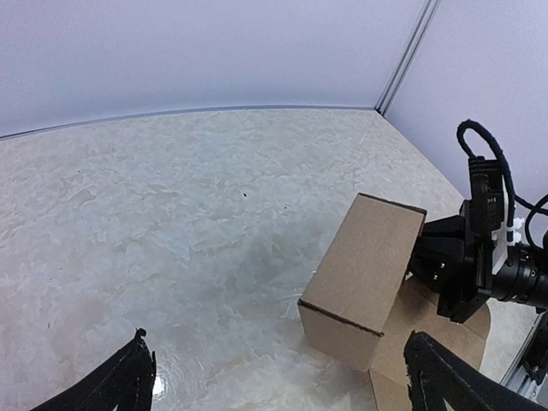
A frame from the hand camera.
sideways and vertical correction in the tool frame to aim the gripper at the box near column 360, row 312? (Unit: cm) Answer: right by 5.4 cm, down by 5.2 cm
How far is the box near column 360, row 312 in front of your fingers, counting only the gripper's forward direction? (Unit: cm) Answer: 6.9 cm
